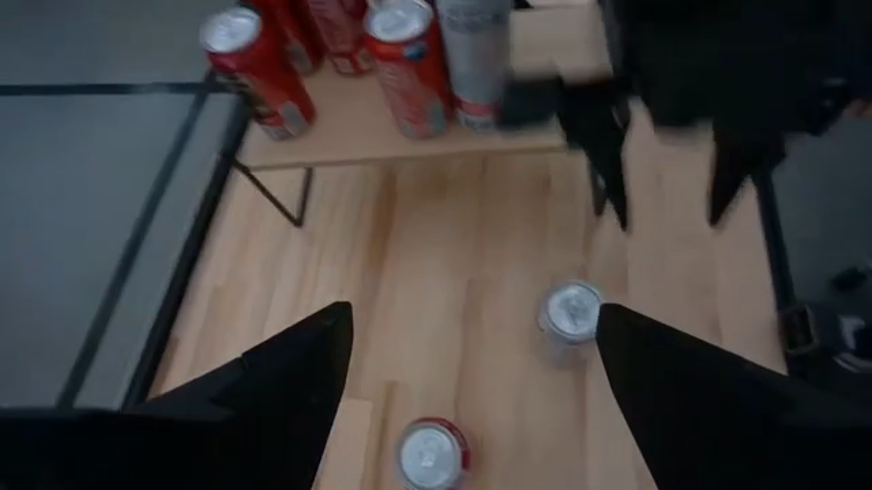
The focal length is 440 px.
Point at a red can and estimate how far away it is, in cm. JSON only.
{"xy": [433, 453], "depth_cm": 35.4}
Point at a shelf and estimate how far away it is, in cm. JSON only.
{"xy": [342, 129], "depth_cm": 48.4}
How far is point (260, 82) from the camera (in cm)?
41.2
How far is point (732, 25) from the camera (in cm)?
15.0
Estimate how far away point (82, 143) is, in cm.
199.4
